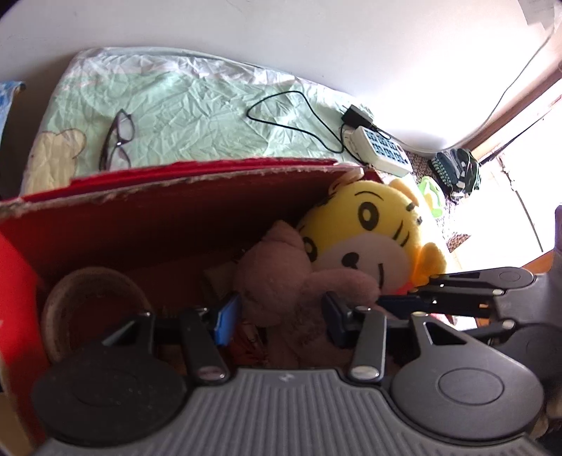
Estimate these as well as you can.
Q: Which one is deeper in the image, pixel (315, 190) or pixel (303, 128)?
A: pixel (303, 128)
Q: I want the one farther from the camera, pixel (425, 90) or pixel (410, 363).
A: pixel (425, 90)
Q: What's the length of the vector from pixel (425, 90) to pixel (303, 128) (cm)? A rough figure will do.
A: 59
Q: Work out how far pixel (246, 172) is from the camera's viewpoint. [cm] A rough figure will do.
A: 15
